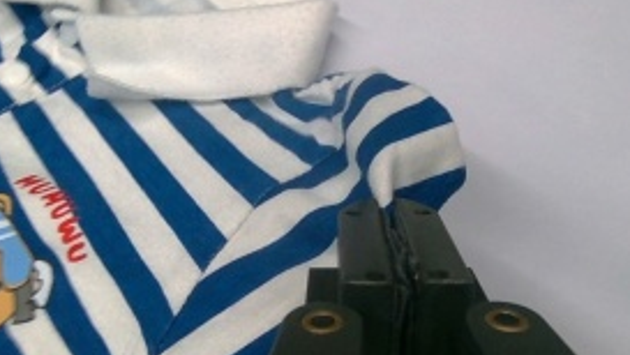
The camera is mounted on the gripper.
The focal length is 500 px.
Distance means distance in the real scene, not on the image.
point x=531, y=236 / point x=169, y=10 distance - 15.4cm
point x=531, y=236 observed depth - 14.7cm
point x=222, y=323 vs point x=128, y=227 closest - point x=222, y=323
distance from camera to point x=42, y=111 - 17.9cm
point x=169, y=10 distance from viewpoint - 19.7cm
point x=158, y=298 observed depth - 12.8cm
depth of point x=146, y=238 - 14.5cm
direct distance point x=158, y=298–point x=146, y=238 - 2.3cm
